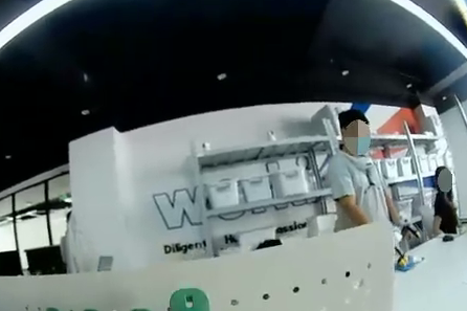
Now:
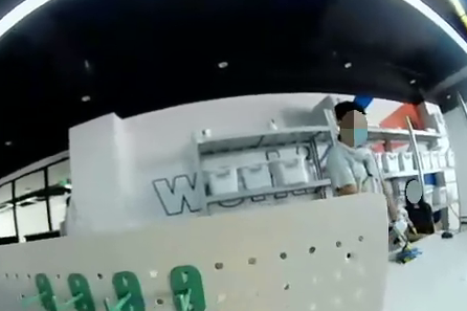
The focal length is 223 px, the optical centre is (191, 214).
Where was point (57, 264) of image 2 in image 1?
[69, 299]
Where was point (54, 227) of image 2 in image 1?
[55, 242]
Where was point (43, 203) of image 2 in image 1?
[43, 217]
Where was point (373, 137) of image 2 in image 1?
[373, 144]
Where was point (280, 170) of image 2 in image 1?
[280, 181]
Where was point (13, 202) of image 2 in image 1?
[13, 215]
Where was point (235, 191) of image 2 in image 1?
[235, 203]
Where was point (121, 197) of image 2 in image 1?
[122, 211]
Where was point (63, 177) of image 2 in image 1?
[63, 191]
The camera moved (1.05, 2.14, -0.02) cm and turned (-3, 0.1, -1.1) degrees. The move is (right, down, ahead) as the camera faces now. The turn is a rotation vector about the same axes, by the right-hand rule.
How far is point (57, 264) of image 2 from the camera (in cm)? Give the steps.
Same point in image 1: (69, 299)
Lens distortion: too large to triangulate
Depth by eye ~ 18.7 cm
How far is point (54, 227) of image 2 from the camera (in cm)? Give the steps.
Same point in image 1: (55, 242)
Lens distortion: too large to triangulate
Depth by eye ~ 343.7 cm
